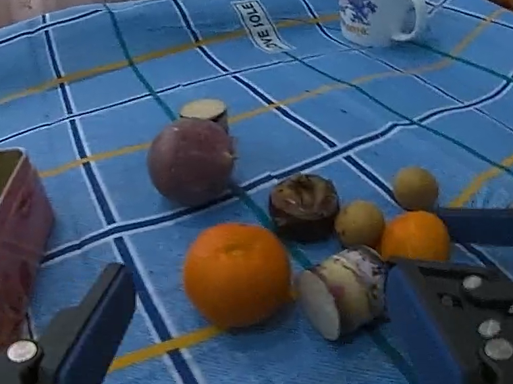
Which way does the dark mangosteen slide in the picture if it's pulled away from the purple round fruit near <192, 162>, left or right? Right.
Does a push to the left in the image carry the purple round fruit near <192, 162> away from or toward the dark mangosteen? Away from.
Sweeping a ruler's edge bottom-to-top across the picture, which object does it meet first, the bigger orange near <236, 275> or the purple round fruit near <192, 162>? The bigger orange.
